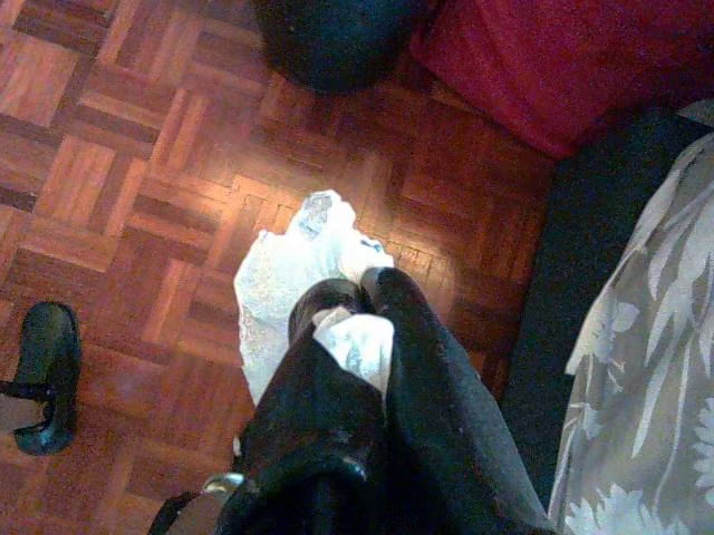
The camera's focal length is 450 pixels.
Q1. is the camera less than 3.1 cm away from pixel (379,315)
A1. No

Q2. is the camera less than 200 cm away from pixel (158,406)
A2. Yes

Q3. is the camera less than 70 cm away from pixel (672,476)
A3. Yes

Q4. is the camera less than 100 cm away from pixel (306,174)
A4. Yes

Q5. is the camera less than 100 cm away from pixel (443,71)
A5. Yes

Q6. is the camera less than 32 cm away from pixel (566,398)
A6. No

